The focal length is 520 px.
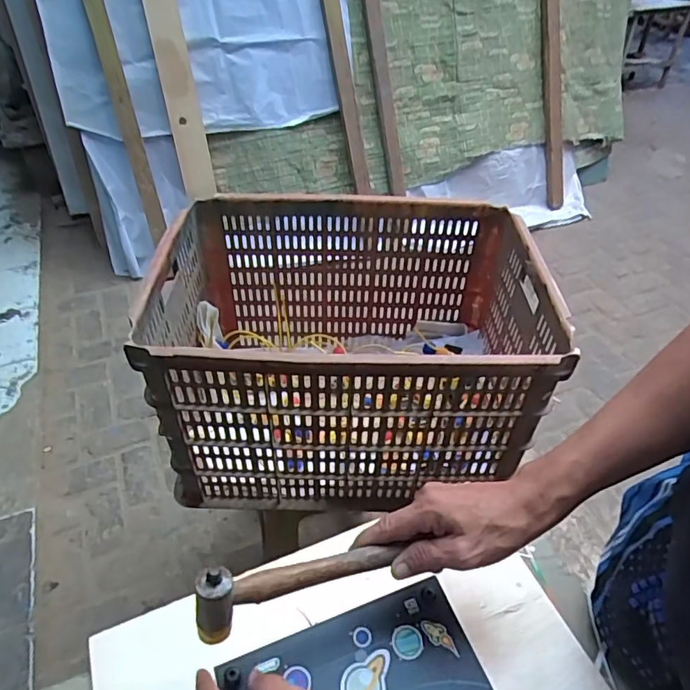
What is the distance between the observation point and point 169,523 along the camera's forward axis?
4.445 feet

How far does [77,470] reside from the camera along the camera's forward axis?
1439 mm

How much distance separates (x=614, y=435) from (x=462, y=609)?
22.5 centimetres

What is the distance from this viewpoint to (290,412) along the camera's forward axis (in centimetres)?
70.8

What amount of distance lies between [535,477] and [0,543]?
1.336 m

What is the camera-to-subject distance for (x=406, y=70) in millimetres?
2092

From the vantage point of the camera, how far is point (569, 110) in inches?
95.25

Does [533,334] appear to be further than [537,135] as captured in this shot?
No

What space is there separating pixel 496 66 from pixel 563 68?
352 millimetres

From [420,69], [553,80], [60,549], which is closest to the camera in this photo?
[60,549]

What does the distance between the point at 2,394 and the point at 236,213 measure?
3.667ft

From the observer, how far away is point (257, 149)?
2047 mm

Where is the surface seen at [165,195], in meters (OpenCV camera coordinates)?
(-0.694, -0.581, 1.994)

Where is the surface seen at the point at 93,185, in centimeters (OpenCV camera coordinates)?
(-97.3, -61.8, 199.1)

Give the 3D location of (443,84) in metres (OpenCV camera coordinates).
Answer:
(0.414, -1.095, 2.158)

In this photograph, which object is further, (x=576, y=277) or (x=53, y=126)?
(x=576, y=277)

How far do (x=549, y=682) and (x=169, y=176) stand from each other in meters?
1.975

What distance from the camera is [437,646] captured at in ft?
1.450

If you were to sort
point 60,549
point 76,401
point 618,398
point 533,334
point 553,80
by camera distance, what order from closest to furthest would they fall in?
point 618,398
point 533,334
point 60,549
point 76,401
point 553,80

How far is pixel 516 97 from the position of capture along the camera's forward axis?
228.9 centimetres

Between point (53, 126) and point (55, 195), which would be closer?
point (53, 126)

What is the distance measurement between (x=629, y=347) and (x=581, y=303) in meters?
0.314

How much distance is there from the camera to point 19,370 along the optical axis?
5.347 ft
